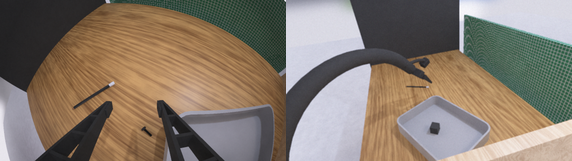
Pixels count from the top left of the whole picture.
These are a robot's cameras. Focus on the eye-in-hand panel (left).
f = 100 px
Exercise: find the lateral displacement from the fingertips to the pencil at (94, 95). 11.1 cm to the left
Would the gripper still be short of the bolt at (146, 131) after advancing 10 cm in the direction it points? No
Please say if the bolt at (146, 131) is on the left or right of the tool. Right
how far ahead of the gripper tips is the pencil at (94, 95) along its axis 12.1 cm
